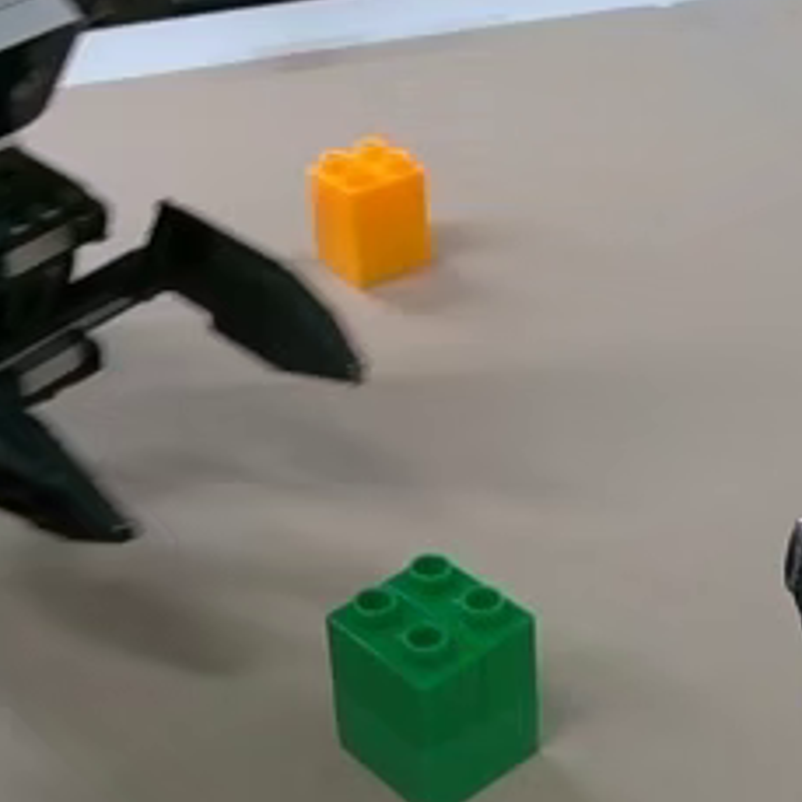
Hey, how wide's the orange cube seen at (x=372, y=215)? Answer in inches. Leave out the unit. 1.6
How far is the orange cube seen at (x=372, y=215) from where the picture was taken? Answer in inches. Leave out the unit. 18.5
